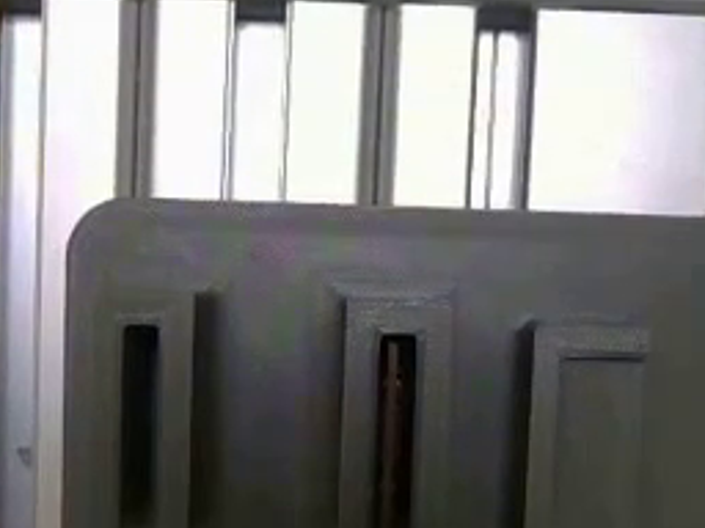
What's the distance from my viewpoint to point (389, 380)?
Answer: 16.0 centimeters from the camera.
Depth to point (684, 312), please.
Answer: It's 17.2 centimeters away.
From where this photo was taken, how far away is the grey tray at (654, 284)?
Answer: 17.2 centimeters.
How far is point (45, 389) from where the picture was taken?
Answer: Point (45, 389) sits about 17.8 centimeters away.
